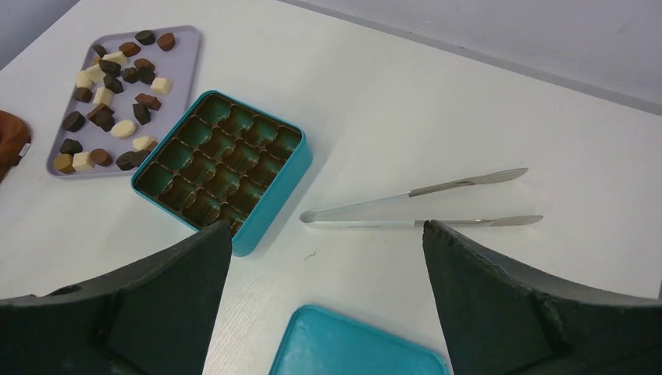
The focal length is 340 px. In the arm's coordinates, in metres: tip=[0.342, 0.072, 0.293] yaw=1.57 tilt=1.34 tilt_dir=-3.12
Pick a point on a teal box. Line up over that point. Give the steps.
Teal box: pixel (222, 171)
Spot straight below the gripper: (355, 305)
Gap right in the picture: about -0.171 m
Gap up in the picture: about 0.169 m
Picture right, in the arm's axes = (cos(yaw), sin(yaw)) = (cos(1.57), sin(1.57)) = (0.001, 1.000)
Picture up, in the arm's axes = (-sin(yaw), cos(yaw)) = (-1.000, 0.001)
Move = gap right * picture right + gap up * picture up = -0.171 * (0.001, 1.000) + 0.169 * (-1.000, 0.001) = (-0.169, -0.171) m
New position = tip + move = (0.342, 0.072) + (-0.169, -0.171) = (0.173, -0.099) m
Length of the move = sqrt((-0.169)^2 + (-0.171)^2) = 0.240 m
Lined up already (within 0.02 m)? 0.240 >= 0.02, so no
